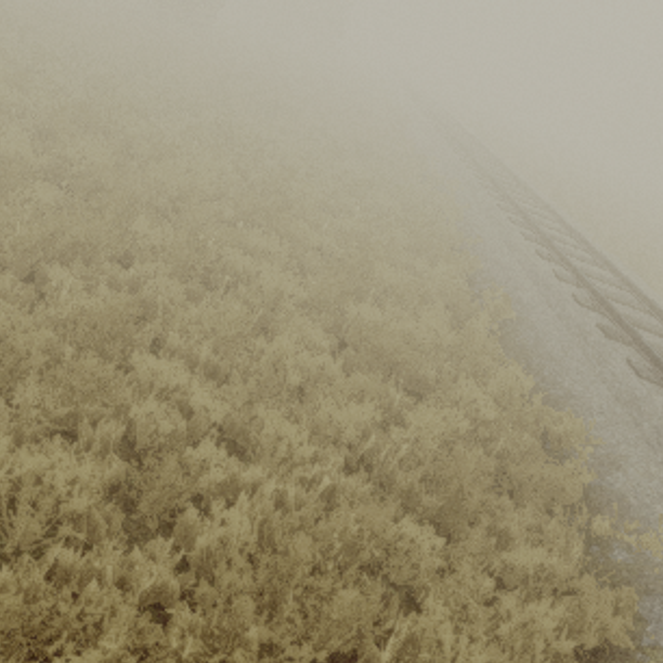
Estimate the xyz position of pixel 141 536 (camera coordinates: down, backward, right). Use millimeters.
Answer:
(1314, -4890, -1243)

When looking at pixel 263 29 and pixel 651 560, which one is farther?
pixel 263 29

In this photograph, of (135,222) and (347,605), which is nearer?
(347,605)

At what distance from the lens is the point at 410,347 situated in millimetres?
8258

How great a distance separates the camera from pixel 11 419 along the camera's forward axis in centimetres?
535

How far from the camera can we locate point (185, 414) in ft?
19.8

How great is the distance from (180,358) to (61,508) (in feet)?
8.13

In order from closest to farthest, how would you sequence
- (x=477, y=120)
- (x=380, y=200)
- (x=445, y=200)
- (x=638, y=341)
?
(x=638, y=341)
(x=380, y=200)
(x=445, y=200)
(x=477, y=120)

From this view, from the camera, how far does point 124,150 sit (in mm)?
11448

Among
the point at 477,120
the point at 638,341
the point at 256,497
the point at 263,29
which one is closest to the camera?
the point at 256,497

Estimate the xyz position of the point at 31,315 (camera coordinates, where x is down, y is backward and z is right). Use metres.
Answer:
(-0.18, -6.03, -2.52)

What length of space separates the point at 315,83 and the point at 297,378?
76.9 ft

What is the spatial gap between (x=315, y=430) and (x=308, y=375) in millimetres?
1286

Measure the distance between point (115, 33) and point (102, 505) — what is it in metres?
19.2

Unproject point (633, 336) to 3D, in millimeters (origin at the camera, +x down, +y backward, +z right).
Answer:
(34, -10683, 4729)

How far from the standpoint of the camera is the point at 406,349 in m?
7.77

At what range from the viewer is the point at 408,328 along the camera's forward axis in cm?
841

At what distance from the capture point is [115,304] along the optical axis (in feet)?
19.4

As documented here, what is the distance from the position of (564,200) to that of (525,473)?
18667mm

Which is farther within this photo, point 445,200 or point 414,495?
point 445,200

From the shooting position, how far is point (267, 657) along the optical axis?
402cm

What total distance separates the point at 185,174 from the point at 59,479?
754 cm
